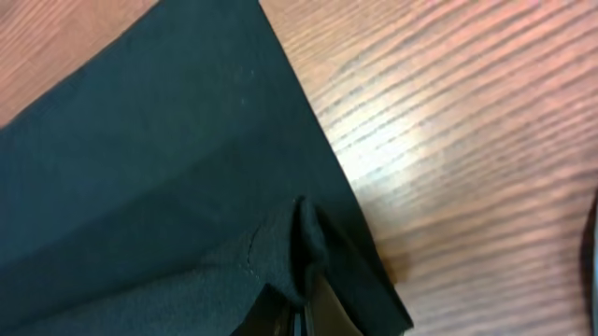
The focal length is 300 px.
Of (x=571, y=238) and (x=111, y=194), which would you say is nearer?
(x=571, y=238)

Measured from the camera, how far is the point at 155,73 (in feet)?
0.830

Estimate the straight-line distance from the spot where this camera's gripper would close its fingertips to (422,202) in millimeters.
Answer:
123

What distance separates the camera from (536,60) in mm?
174

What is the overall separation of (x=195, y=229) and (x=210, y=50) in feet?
0.462

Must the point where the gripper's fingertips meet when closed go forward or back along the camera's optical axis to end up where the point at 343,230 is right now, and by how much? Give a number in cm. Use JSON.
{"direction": "forward", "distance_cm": 10.5}

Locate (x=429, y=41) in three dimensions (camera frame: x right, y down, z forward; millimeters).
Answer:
(85, -80, 193)

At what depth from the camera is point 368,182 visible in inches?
7.85

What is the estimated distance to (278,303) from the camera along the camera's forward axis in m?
0.066

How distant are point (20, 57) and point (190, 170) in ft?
0.830

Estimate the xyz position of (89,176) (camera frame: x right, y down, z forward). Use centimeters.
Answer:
(-18.6, 0.9, 27.0)

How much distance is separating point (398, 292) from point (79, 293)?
10.72 inches

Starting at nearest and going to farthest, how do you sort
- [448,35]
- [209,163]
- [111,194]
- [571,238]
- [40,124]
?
[571,238] < [448,35] < [209,163] < [111,194] < [40,124]

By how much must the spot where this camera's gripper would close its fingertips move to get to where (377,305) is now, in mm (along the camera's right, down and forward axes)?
(51, 53, 96)

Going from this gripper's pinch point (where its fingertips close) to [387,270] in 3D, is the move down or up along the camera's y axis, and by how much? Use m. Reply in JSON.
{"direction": "down", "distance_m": 0.031}

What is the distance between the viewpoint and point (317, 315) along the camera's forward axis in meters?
0.060

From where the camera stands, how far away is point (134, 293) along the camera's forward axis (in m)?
0.248

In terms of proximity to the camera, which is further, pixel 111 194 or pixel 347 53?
pixel 111 194

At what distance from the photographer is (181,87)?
24.4 cm

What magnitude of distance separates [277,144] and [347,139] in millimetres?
49

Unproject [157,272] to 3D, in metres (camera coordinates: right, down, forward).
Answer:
(-0.113, 0.086, 0.245)

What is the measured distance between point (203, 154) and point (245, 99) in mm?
54

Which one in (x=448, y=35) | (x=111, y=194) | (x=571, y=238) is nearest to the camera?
(x=571, y=238)

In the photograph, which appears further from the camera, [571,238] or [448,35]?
[448,35]

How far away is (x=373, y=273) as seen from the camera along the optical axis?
7.62 inches

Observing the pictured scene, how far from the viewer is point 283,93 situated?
220mm

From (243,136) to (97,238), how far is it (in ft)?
0.540
